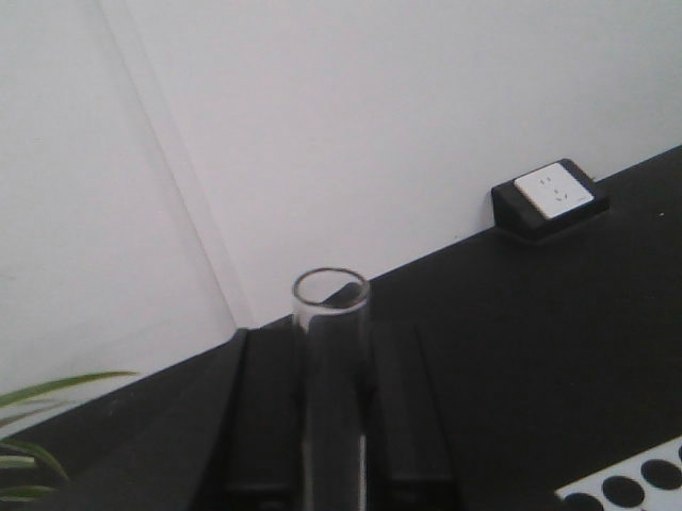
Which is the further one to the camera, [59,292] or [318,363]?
[59,292]

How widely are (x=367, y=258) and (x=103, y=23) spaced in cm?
46.3

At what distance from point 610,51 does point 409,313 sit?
546 mm

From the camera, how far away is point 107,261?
65.8 cm

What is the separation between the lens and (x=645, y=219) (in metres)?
0.77

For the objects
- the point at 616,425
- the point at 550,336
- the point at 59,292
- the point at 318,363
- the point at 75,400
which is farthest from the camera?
the point at 75,400

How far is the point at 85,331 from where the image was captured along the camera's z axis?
0.68 meters

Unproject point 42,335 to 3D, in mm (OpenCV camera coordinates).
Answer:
(-362, 130, 658)

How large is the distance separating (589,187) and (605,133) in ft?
0.47

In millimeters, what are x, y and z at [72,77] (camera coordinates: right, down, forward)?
(-287, -173, 585)

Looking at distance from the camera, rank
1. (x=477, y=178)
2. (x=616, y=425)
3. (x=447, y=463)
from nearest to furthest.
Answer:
(x=447, y=463)
(x=616, y=425)
(x=477, y=178)

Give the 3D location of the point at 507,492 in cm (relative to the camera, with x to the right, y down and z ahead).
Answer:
(2.3, 3.4, 6.9)

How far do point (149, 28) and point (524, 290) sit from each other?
0.56 metres

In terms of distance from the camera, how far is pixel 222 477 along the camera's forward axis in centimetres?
7.7

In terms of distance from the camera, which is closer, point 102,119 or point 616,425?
point 616,425

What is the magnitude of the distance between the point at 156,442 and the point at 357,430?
38 mm

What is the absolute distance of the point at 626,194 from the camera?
85.5 cm

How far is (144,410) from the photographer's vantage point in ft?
2.18

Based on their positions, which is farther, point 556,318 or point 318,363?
point 556,318

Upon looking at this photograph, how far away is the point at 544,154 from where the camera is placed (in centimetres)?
86.2

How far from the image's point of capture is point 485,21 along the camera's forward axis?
754 mm

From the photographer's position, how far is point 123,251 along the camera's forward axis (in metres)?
0.66

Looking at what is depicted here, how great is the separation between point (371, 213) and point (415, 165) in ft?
0.32
